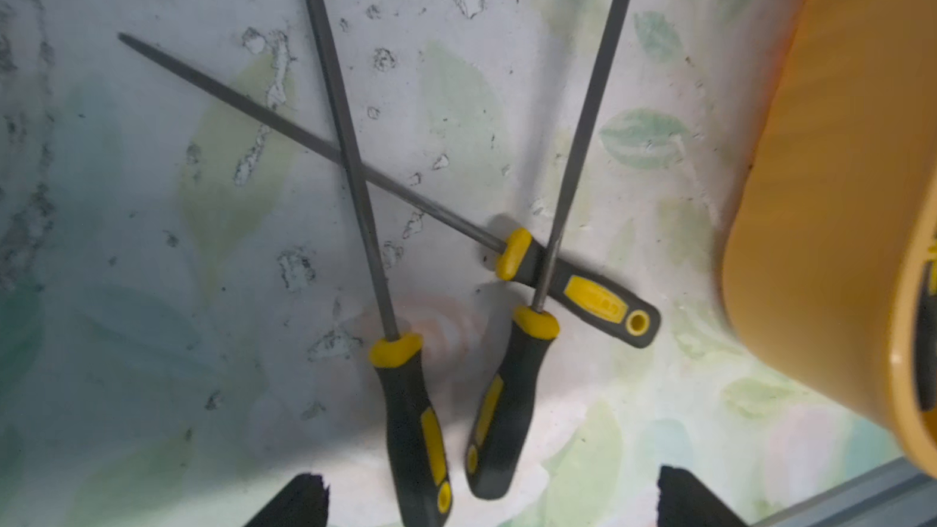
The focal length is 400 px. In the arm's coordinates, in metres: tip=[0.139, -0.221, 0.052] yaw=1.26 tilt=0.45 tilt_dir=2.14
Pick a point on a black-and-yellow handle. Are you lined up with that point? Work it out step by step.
Black-and-yellow handle: pixel (417, 454)
Where the gripper would land: (456, 388)
Error right in the image: about -0.014 m
Error up in the image: about -0.011 m
Image right, in the arm's axes = (cos(yaw), sin(yaw)) = (cos(1.26), sin(1.26)) = (0.306, 0.952)
Image up, in the arm's axes = (-sin(yaw), cos(yaw)) = (-0.952, 0.306)
Move = error right * image right + error up * image up = -0.014 * (0.306, 0.952) + (-0.011) * (-0.952, 0.306) = (0.006, -0.017) m
Goal = tip + move = (0.139, -0.221) + (0.006, -0.017) = (0.145, -0.238) m
Distance to move = sqrt(0.006^2 + (-0.017)^2) = 0.018 m
Lined up (within 0.02 m)? 0.018 < 0.02, so yes
